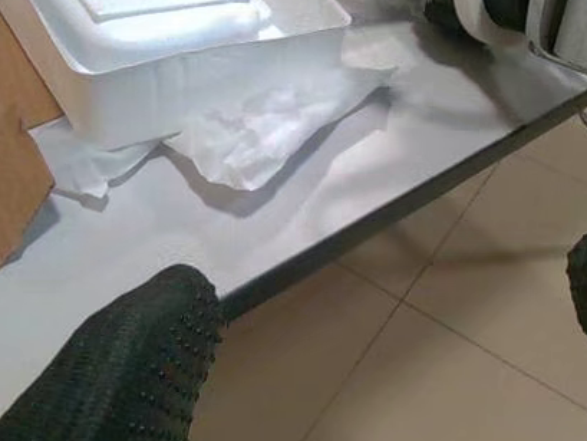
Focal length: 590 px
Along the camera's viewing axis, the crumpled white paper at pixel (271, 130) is 192mm out.
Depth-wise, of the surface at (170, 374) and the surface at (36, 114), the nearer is the surface at (170, 374).
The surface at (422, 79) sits 255mm from the camera.
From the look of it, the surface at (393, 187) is 211mm from the camera.
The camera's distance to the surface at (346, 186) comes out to 209mm.
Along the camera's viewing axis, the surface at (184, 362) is 83mm out.
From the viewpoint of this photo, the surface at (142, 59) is 189mm away.
